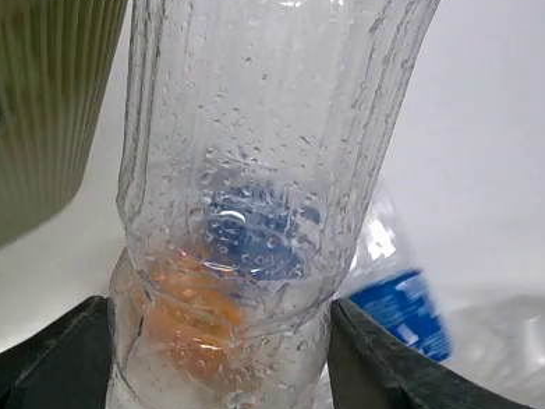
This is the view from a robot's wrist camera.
Q: Where along the depth axis is the spot at (527, 342), counting from the camera, in metres? Answer in JSON.
A: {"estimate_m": 0.410}
Q: Would the spot at (478, 228) be more than 0.3 m from the camera in this shot? Answer in JSON.
A: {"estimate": true}
Q: which of the spot at (34, 81) and the spot at (453, 250) does the camera see from farther away
Answer in JSON.
A: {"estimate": "spot at (453, 250)"}
Q: Which one's further back, the spot at (70, 271) or the spot at (60, 390)? Answer in JSON.
A: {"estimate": "spot at (70, 271)"}
Q: Between the spot at (527, 342) and the spot at (453, 250), what's the distance, in metres? Answer in JSON.
A: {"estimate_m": 0.114}
Q: Is the gap between the camera and the spot at (59, 348) smaller than 0.24 m? Answer in JSON.
A: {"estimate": true}
